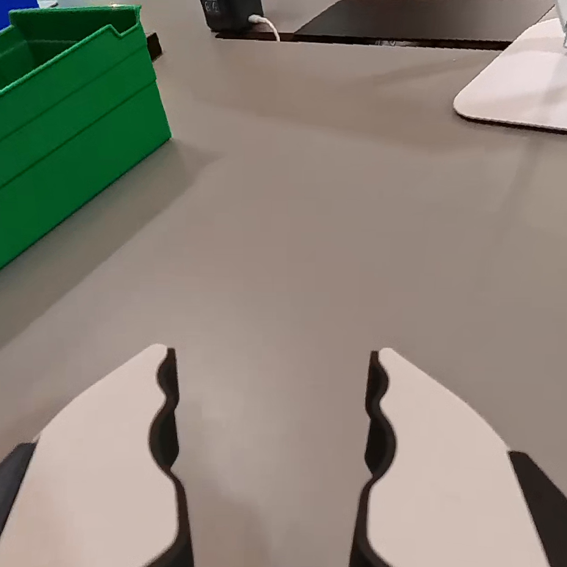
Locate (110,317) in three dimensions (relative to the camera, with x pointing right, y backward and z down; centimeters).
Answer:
(-11.4, -32.3, 2.7)

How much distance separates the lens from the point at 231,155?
1.472 feet

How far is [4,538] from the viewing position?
0.217 feet

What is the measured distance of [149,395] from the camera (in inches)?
4.01

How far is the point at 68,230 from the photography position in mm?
421

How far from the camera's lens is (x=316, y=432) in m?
0.22

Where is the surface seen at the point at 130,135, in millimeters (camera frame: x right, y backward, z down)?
(-134, -459, -120)

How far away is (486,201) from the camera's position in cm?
32.4

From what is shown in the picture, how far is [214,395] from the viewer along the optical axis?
0.833 feet

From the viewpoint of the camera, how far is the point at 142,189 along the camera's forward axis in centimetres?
44.2

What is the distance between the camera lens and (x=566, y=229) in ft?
0.95
